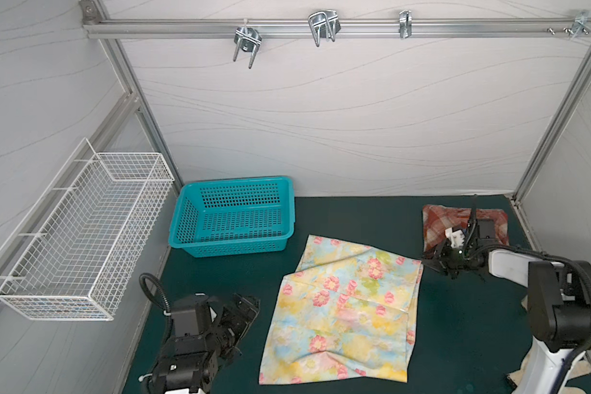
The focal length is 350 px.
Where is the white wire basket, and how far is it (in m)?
(79, 250), 0.701 m
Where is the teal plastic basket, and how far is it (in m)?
(252, 216), 1.188 m
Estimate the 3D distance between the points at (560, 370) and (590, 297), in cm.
16.1
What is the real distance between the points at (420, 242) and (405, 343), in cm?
34.6
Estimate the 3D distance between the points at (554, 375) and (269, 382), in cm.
59.1
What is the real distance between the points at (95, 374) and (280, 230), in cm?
60.0
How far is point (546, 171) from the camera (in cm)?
113.8
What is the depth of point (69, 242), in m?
0.696
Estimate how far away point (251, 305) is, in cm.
72.1
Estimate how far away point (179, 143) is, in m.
1.089
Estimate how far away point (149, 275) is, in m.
0.604
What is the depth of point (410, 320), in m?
0.947
